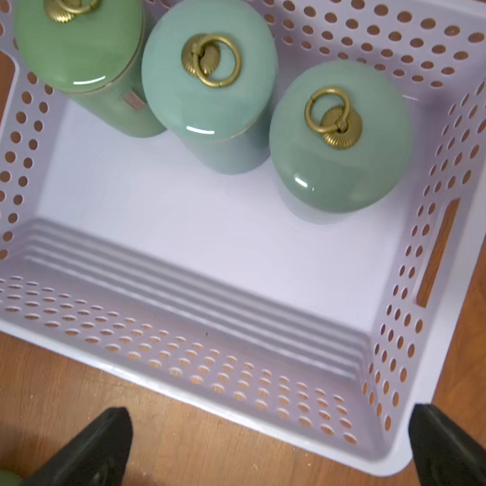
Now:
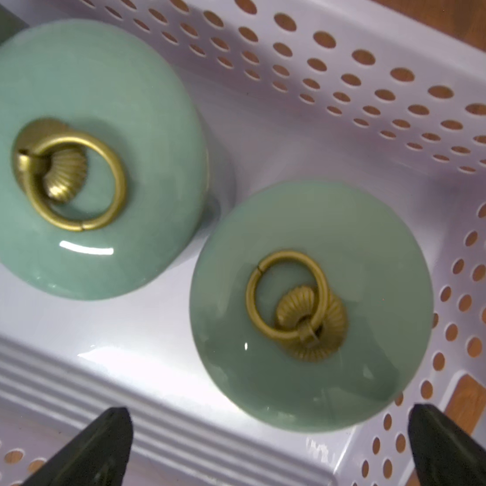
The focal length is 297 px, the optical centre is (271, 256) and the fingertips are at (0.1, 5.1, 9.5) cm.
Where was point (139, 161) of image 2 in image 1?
[245, 51]
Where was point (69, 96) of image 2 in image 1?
[210, 22]
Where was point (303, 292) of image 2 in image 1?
[336, 110]
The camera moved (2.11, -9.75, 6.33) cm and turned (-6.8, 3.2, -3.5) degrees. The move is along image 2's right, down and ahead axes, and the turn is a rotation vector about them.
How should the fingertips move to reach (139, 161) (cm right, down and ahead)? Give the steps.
Same point in image 1: (245, 51)
Lens distortion: small, but non-square pixels can throw off triangulation
Depth ~ 8.1 cm
Right of the camera ~ -3.6 cm
Down from the camera ~ -2.4 cm
From the fingertips = (right, down, depth) - fingertips = (-3.6, -2.4, 8.1) - (0.1, 5.1, 9.5) = (-3.7, -7.5, -1.4) cm
If I closed now, would that point be between the fingertips? no
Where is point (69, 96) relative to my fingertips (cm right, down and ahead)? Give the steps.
Same point in image 1: (210, 22)
Lens distortion: small, but non-square pixels can throw off triangulation
Depth ~ 8.0 cm
Right of the camera ~ -5.4 cm
Down from the camera ~ -4.0 cm
From the fingertips = (right, down, depth) - fingertips = (-5.4, -4.0, 8.0) - (0.1, 5.1, 9.5) = (-5.5, -9.1, -1.5) cm
If I closed now, would that point be between the fingertips? no
